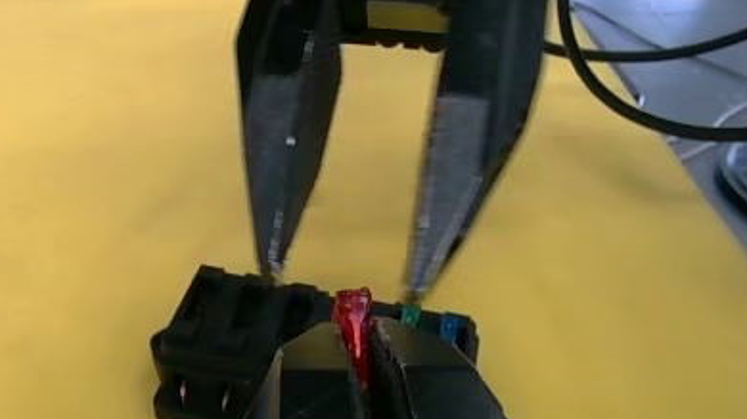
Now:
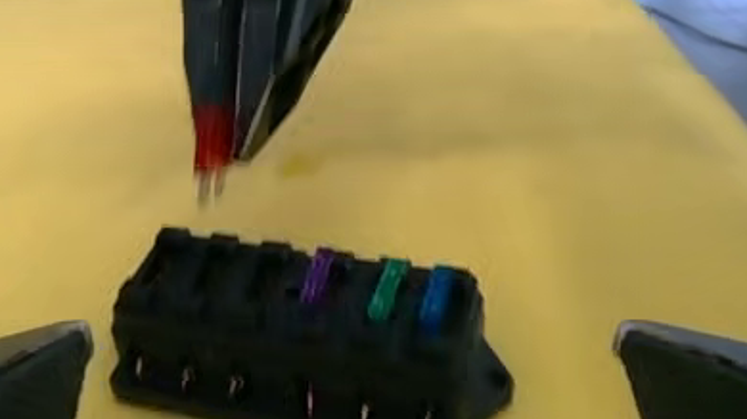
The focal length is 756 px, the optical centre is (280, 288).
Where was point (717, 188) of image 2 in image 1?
[669, 234]
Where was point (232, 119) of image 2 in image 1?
moved
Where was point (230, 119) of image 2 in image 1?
moved
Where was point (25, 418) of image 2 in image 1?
on the gripper
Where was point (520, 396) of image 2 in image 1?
out of view
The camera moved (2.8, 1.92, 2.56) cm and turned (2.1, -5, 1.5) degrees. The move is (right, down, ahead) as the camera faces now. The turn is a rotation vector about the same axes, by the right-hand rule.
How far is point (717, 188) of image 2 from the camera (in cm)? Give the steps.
Match in image 1: (669, 234)
Lens distortion: small
Corrected for the turn = (669, 234) rotated by (-2.1, 5, -1.5) degrees = (754, 248)
Disparity in y = 248 − 188 = 60 px
Pixels from centre = 248 − 288 = -40 px
Depth = (focal length × move down − pixels from centre × move ahead) ÷ disparity = (756 × 1.92 − (-40) × 2.56) ÷ 60 = (1451.52 − (-102.4)) ÷ 60 = 1553.92 ÷ 60 = 25.9 cm
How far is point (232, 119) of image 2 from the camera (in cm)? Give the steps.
Match in image 1: it moved, so can't triangulate
Depth by eye ≈ 14.7 cm
